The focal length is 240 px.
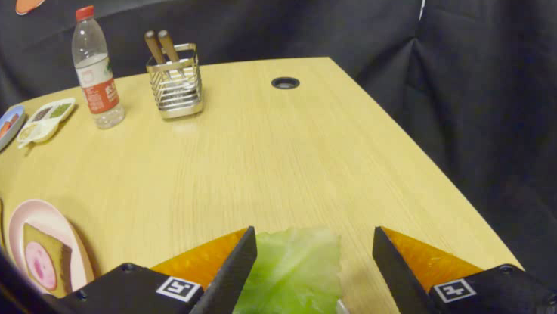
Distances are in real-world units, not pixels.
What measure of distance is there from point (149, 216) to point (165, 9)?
613 millimetres

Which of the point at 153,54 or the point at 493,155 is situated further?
the point at 493,155

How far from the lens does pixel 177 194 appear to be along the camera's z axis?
0.841 ft

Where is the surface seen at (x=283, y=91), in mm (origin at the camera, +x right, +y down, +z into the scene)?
(6, -131, 417)

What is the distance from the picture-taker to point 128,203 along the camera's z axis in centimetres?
24.4

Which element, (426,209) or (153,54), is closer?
(426,209)

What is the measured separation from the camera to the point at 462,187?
1.838 ft

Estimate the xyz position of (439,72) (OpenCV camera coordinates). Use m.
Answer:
(0.460, -0.273, 0.550)

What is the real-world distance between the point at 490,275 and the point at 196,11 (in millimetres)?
760

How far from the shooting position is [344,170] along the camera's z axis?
26.9 cm

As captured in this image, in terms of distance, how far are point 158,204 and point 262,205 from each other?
12.0 cm

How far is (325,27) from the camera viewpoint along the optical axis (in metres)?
0.620

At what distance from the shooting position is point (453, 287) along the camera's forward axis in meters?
0.060

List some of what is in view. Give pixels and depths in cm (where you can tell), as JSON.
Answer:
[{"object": "blue plate", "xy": [4, 127]}, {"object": "small divided dish", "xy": [47, 119]}, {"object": "metal utensil holder", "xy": [175, 82], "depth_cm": 32.8}, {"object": "leafy greens", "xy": [291, 290], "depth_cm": 15.9}, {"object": "water bottle", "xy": [96, 72]}, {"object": "pink plate", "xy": [15, 226]}]

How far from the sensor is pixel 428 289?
70 millimetres

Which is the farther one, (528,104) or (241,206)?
(528,104)

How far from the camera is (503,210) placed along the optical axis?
41.5cm

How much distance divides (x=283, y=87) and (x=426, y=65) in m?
0.498
